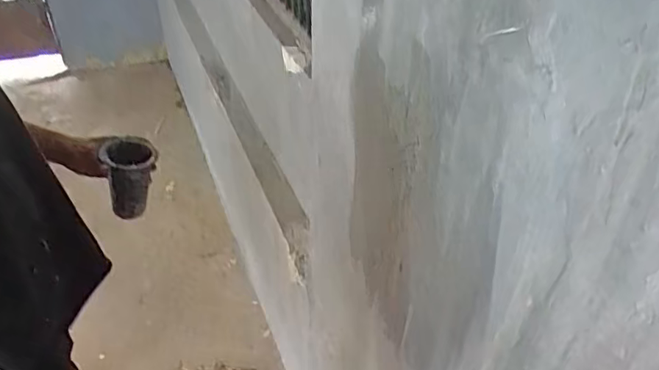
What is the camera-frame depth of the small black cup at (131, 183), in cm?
101.3
